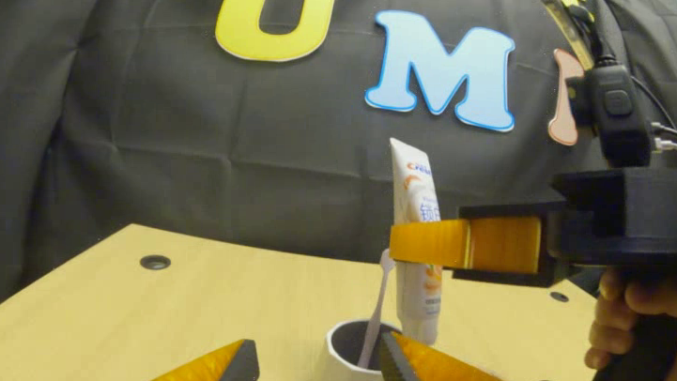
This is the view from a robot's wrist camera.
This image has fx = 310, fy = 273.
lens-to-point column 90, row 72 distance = 62 centimeters
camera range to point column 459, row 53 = 74 centimeters
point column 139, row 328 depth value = 29 centimeters
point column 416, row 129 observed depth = 76 centimeters
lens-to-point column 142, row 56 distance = 65 centimeters
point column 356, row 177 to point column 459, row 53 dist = 52 centimeters
